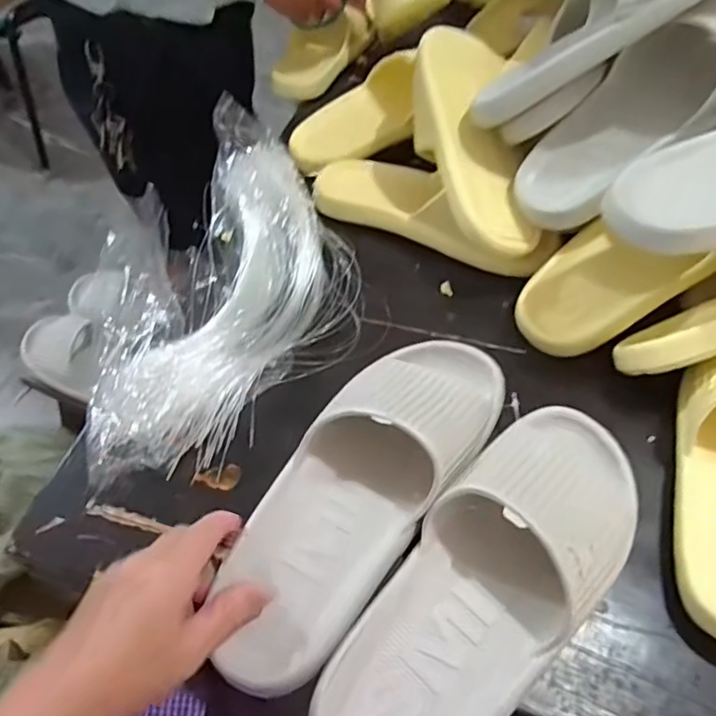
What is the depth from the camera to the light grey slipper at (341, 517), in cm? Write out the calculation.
Edges: (464, 344), (222, 677)
True size across the line of sight ≈ 26.8 cm
Size in the image = √((464 - 222)² + (677 - 344)²) = 412 px
Focal length ≈ 580 px
Depth = focal length × true size / size in the image = 580 × 26.8 / 412 = 37.7 cm
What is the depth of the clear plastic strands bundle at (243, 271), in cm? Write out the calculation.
Edges: (220, 98), (220, 462)
True size across the line of sight ≈ 32.7 cm
Size in the image = 462 - 98 = 364 px
Depth = focal length × true size / size in the image = 580 × 32.7 / 364 = 52.1 cm
